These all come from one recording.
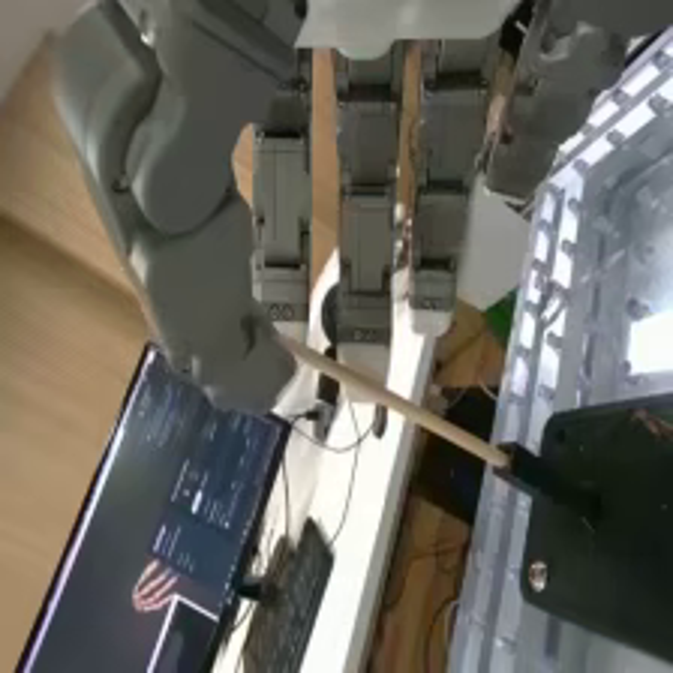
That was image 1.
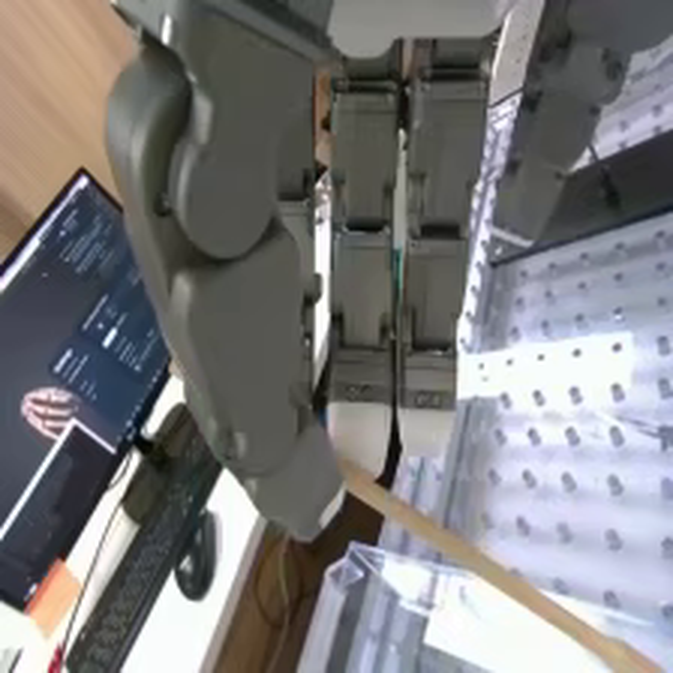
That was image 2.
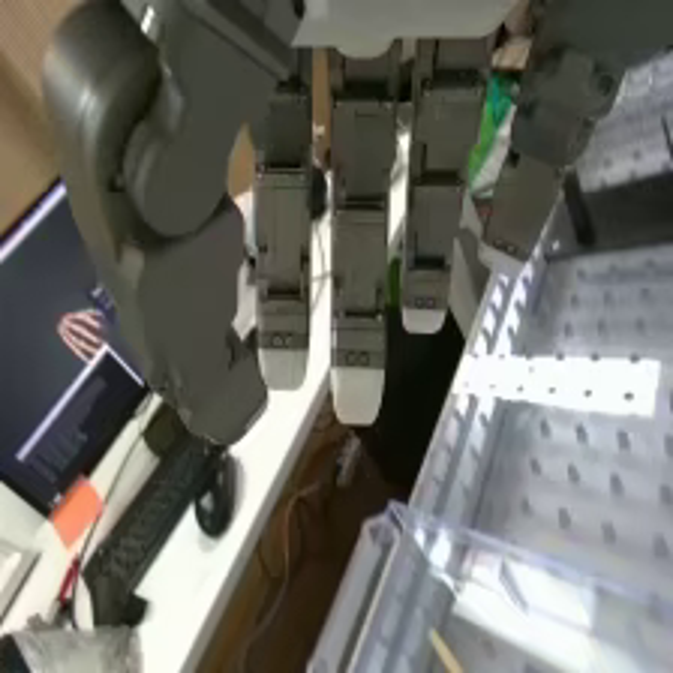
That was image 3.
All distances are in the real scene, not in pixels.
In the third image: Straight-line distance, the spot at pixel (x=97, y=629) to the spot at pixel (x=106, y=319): 0.43 m.
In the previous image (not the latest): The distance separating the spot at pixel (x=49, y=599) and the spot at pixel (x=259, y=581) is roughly 1.03 m.
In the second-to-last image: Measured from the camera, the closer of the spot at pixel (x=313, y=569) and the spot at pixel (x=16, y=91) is the spot at pixel (x=313, y=569).
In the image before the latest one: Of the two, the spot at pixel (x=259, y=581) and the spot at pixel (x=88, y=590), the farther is the spot at pixel (x=259, y=581).
